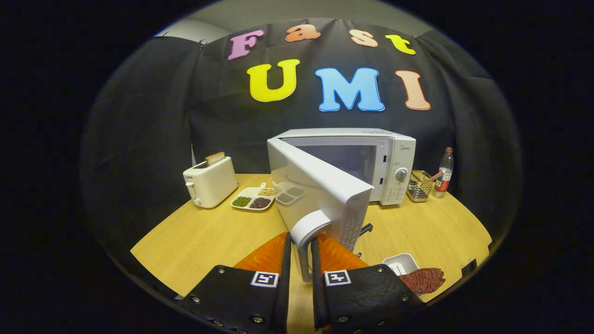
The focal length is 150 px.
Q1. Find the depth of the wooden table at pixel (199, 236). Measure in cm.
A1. The camera is 32.0 cm from the wooden table at pixel (199, 236).

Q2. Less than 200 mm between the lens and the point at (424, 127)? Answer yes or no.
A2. no

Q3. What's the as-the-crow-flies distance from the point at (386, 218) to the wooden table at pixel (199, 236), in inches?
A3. Best guess: 21.0 in.

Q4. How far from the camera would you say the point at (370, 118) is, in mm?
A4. It's 675 mm away.

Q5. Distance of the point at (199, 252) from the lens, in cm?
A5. Its depth is about 26.2 cm.

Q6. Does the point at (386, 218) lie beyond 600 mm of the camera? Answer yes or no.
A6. no

